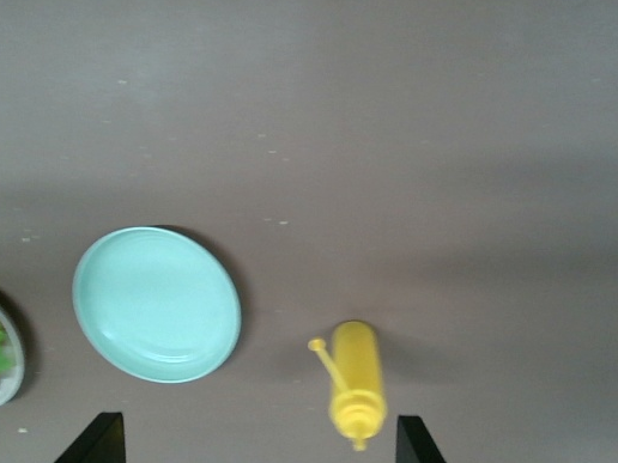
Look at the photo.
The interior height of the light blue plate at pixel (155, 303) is 2 cm.
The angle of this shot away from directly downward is 17 deg.
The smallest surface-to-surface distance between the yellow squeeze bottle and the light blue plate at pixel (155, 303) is 8 cm.
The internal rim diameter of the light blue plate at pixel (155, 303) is 19 cm.
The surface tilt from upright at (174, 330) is 88 deg.
